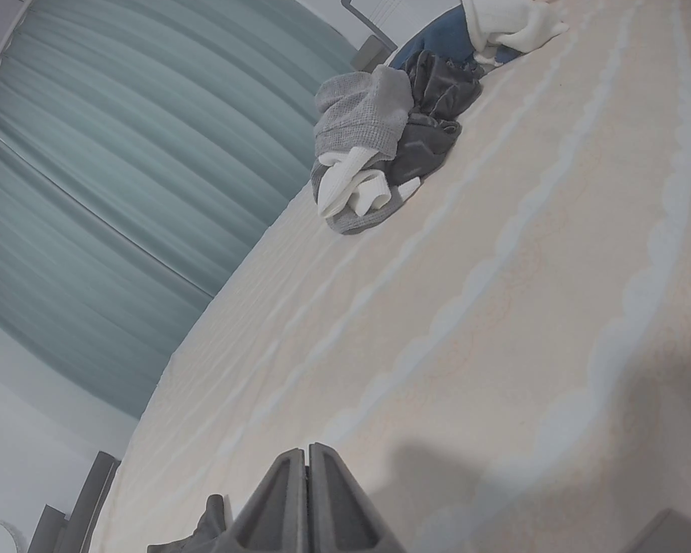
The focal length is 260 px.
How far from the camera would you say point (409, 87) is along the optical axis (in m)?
0.31

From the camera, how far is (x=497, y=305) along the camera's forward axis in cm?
11.9

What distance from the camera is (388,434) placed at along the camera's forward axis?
0.11 m

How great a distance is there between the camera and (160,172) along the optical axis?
1.21 m

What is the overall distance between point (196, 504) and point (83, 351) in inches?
90.89

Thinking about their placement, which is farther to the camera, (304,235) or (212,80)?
(212,80)

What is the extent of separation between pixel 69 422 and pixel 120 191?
6.298 ft

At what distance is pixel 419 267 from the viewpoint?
0.600 ft

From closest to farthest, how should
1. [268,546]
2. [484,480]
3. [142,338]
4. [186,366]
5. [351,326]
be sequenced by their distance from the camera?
[268,546], [484,480], [351,326], [186,366], [142,338]

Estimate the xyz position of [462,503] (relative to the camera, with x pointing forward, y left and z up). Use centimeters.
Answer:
(7.0, -4.6, -7.8)

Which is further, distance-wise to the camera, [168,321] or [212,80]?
[168,321]

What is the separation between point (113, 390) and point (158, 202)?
170.9 cm

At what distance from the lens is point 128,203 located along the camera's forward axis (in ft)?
3.96

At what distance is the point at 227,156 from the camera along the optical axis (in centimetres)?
128.7

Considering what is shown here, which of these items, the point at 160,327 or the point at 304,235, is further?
the point at 160,327

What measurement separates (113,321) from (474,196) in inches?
84.40

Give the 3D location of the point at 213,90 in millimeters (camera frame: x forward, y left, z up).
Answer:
(1140, 652, 1021)

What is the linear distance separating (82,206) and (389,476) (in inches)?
78.46

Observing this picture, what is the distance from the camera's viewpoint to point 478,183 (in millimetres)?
192

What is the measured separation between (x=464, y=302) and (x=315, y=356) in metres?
0.12

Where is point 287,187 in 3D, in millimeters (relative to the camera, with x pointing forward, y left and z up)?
(1429, 313, 509)

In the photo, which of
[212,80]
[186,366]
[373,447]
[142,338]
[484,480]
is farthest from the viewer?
[142,338]

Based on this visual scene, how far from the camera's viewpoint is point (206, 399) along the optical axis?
12.99 inches
